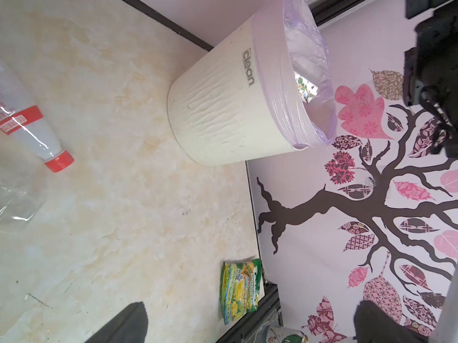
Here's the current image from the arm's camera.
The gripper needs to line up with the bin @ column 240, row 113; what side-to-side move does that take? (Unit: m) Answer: left by 0.011 meters
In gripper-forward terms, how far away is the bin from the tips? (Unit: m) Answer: 0.336 meters
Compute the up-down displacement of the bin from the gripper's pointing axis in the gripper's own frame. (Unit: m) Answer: up by 0.025 meters
